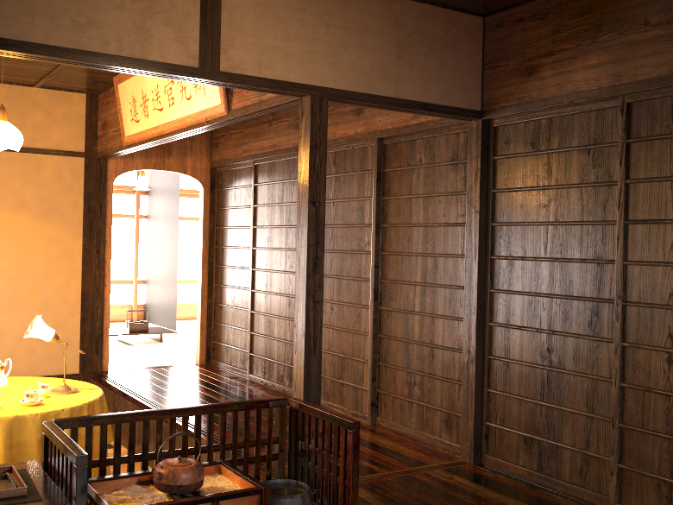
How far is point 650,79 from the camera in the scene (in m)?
3.53

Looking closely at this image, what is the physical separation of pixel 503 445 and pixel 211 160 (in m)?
4.48

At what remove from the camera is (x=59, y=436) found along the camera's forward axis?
2.88m

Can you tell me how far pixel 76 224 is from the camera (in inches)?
276

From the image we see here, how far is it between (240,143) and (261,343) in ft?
6.16

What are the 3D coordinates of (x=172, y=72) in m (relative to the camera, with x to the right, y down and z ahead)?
(-0.74, -0.81, 3.42)

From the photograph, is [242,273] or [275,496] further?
[242,273]

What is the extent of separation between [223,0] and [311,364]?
1.82 meters

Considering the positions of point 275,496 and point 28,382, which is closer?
point 275,496

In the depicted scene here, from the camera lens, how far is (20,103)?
6.71 meters

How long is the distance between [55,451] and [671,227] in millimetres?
2792

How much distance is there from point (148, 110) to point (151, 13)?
2430 millimetres

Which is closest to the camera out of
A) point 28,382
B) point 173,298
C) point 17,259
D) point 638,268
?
point 638,268

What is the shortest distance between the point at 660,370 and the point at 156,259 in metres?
8.83

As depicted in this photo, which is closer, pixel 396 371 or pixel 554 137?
pixel 554 137

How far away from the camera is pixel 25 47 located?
3.08 metres

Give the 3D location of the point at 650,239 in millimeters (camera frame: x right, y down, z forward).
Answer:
(1444, -60, 3551)

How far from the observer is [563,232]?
4.03 m

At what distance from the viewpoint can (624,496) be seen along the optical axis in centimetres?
365

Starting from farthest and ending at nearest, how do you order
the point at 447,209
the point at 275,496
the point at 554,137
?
the point at 447,209
the point at 554,137
the point at 275,496

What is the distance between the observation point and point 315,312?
3.86 metres

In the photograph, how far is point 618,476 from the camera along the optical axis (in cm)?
366

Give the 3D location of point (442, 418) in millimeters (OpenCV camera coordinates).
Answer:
(659, 1035, 4807)
